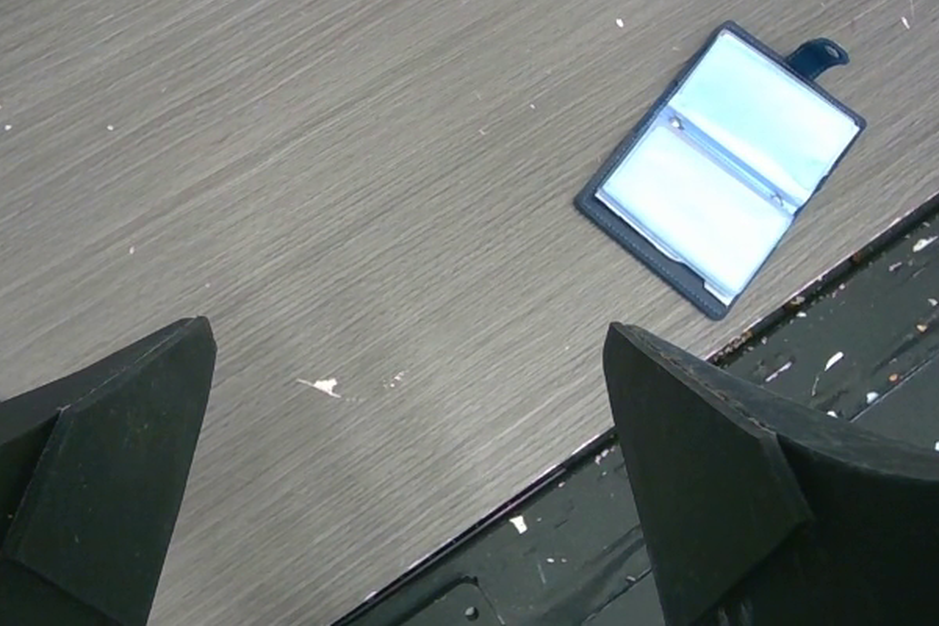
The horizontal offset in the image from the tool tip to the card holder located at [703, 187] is 16 centimetres right.
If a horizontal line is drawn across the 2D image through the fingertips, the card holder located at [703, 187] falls above it.
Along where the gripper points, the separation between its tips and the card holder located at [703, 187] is 19 centimetres.
